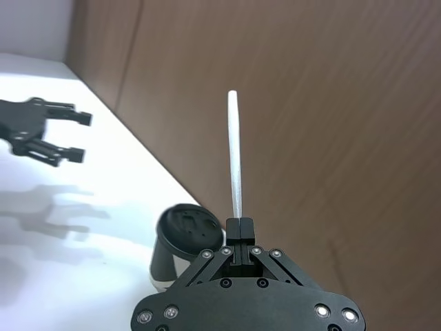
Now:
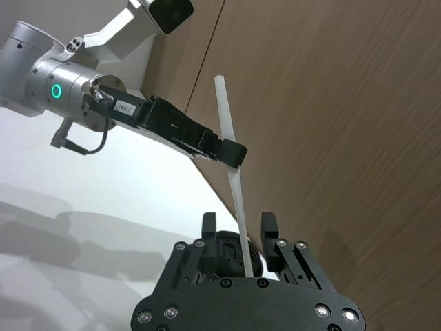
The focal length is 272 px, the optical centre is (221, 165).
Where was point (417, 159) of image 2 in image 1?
[338, 98]
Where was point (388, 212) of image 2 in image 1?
[316, 151]
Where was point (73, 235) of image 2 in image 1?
out of view
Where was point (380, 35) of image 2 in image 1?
out of view
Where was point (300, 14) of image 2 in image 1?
out of view
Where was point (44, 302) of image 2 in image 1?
out of view
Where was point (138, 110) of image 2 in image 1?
moved
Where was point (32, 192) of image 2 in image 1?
out of view
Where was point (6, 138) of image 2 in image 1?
out of view
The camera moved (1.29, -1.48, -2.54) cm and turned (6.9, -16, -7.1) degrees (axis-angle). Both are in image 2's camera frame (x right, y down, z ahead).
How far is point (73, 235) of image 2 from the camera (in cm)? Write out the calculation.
In image 1: out of view, so can't triangulate
Depth by eye: about 40.5 cm
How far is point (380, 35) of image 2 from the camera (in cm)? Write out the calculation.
In image 1: out of view, so can't triangulate
Depth by eye: about 36.1 cm
